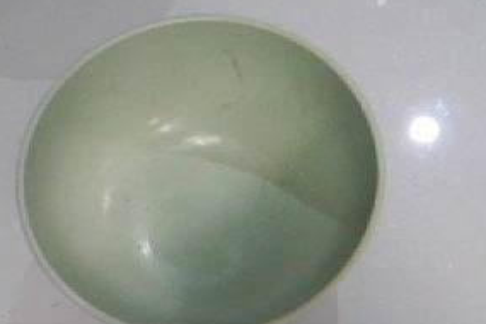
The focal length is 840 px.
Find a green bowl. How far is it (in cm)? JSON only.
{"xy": [200, 164], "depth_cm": 35.1}
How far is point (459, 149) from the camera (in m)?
0.373
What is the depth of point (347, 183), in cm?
32.4
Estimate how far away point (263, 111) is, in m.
0.343
